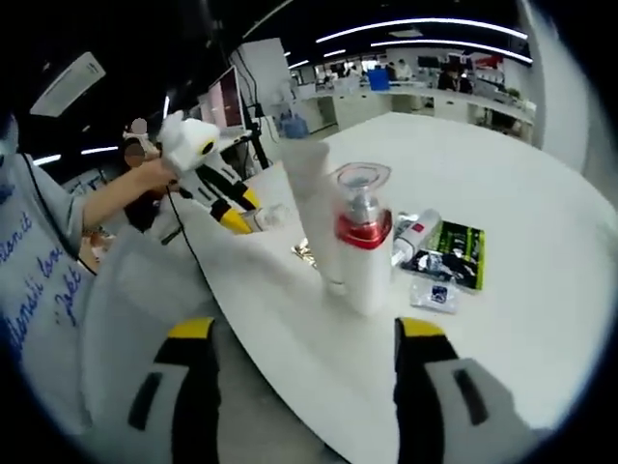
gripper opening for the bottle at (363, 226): 4.1 centimetres
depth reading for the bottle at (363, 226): 13.5 centimetres
